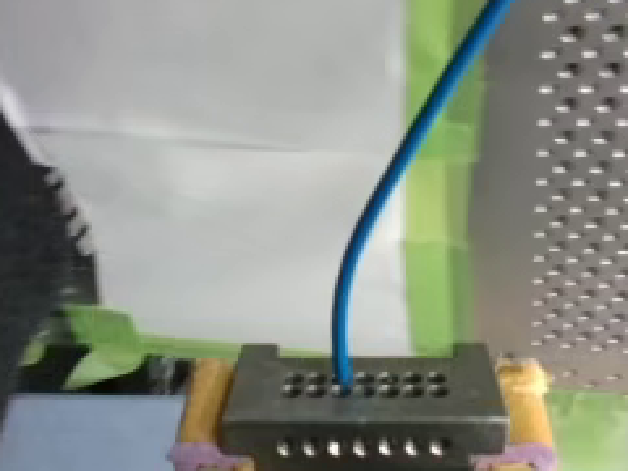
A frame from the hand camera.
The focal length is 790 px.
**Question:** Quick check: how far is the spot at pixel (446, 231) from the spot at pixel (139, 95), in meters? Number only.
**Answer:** 0.214

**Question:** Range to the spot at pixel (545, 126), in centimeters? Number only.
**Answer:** 42.7

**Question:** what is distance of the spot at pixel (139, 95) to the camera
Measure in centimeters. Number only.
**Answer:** 51.6

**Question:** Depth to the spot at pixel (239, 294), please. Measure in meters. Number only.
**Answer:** 0.598

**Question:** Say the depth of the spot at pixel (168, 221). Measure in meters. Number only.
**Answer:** 0.577

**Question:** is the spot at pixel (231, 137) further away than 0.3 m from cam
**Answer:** yes

